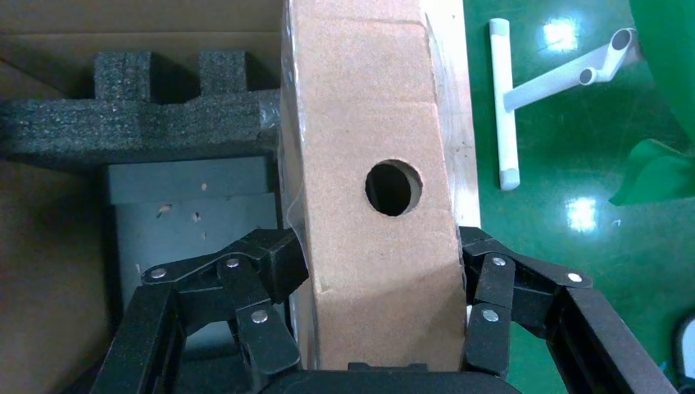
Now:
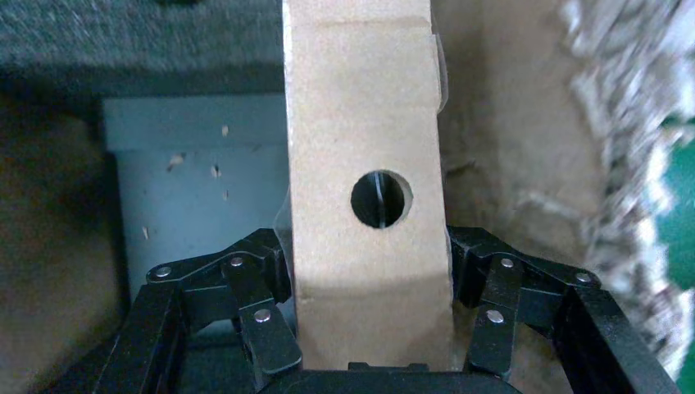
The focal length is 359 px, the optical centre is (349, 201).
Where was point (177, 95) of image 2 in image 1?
[167, 161]
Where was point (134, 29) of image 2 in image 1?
[141, 122]
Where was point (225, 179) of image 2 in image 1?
[204, 222]
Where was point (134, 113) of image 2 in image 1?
[132, 175]
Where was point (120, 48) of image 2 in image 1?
[131, 136]
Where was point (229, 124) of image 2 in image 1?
[208, 181]
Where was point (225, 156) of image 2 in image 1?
[204, 204]
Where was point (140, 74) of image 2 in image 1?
[143, 150]
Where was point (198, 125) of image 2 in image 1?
[183, 182]
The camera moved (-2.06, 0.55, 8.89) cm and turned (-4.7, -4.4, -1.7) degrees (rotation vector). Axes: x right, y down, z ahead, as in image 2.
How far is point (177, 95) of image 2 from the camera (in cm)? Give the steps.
Same point in image 1: (167, 161)
Lens distortion: small
With the camera's turn undone = (167, 161) rotated by (4.7, 4.4, 1.7) degrees = (200, 128)
Shift in y = 128 − 95 = 33 px
Pixels from centre = 128 − 201 = -73 px
Depth = (focal length × move down − pixels from centre × move ahead) / shift = (359 × 0.55 − (-73) × 8.89) / 33 = (197.45 − (-648.97)) / 33 = 846.42 / 33 = 25.6 cm
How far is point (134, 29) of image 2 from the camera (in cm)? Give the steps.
Same point in image 1: (141, 122)
Lens distortion: small
With the camera's turn undone = (141, 122) rotated by (4.7, 4.4, 1.7) degrees = (175, 89)
Shift in y = 89 − 29 = 60 px
Pixels from centre = 89 − 201 = -112 px
Depth = (focal length × move down − pixels from centre × move ahead) / shift = (359 × 0.55 − (-112) × 8.89) / 60 = (197.45 − (-995.68)) / 60 = 1193.13 / 60 = 19.9 cm
